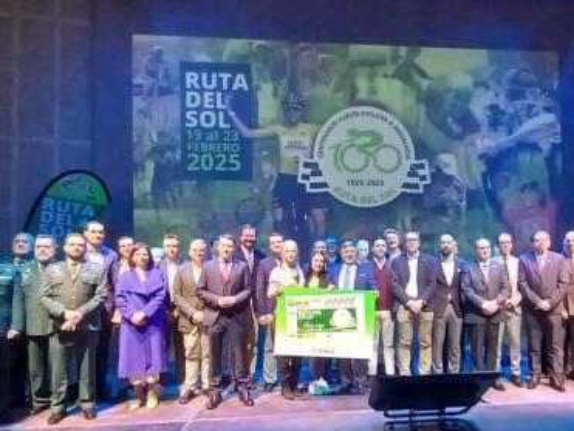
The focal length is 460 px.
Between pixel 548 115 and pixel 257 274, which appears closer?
pixel 257 274

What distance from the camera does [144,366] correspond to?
4.78m

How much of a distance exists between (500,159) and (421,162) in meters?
1.49

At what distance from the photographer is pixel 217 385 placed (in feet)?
16.0

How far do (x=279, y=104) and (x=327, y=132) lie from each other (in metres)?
0.94

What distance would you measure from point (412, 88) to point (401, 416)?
647 centimetres

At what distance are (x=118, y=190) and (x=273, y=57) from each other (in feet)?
11.2

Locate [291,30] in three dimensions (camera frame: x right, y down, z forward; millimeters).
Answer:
(157, -3161, 8567)

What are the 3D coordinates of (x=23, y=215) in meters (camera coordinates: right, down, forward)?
(-4.06, 0.07, 8.00)

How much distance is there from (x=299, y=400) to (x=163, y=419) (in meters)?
1.34

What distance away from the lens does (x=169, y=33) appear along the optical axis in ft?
27.9

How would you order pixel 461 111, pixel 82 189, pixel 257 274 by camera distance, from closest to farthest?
1. pixel 257 274
2. pixel 82 189
3. pixel 461 111

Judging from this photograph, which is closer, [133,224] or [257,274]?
[257,274]

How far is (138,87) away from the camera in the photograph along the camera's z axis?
835 cm

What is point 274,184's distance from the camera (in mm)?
8131

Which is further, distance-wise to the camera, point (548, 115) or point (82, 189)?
point (548, 115)

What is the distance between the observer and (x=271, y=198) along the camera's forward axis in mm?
8082

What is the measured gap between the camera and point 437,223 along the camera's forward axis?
8065 mm

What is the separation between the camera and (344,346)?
181 inches

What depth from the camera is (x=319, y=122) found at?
8.31 m

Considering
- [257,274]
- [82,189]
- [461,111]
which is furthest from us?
[461,111]

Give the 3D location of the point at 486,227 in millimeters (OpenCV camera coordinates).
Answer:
(3630, 228, 8021)

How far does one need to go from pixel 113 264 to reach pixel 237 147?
3.45 meters
